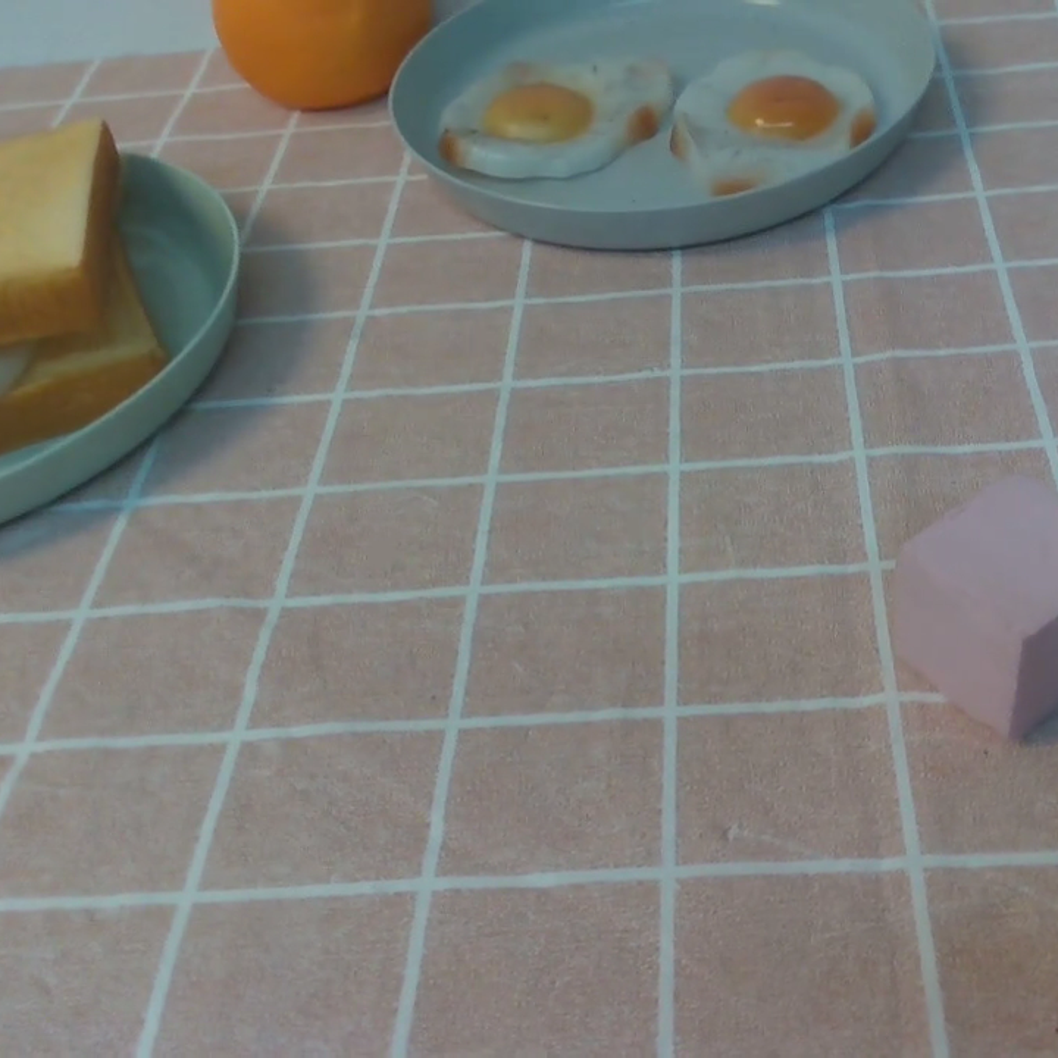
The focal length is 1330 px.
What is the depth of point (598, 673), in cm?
29.9
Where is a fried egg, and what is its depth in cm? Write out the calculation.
Position in the image: (550, 119)
Endpoints: (443, 125), (667, 114)
Span in the image = sqrt((667 - 443)^2 + (125 - 114)^2) = 224 px
Real span: about 8.0 cm
Depth = focal length * real span / span in the image = 1330 * 8.0 / 224 = 47.5 cm
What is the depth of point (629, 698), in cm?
29.4
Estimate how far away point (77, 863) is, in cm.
27.6
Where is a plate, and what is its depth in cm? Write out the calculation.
Position in the image: (628, 207)
Endpoints: (396, 124), (910, 124)
Span in the image = 910 - 396 = 514 px
Real span: about 17.7 cm
Depth = focal length * real span / span in the image = 1330 * 17.7 / 514 = 45.8 cm
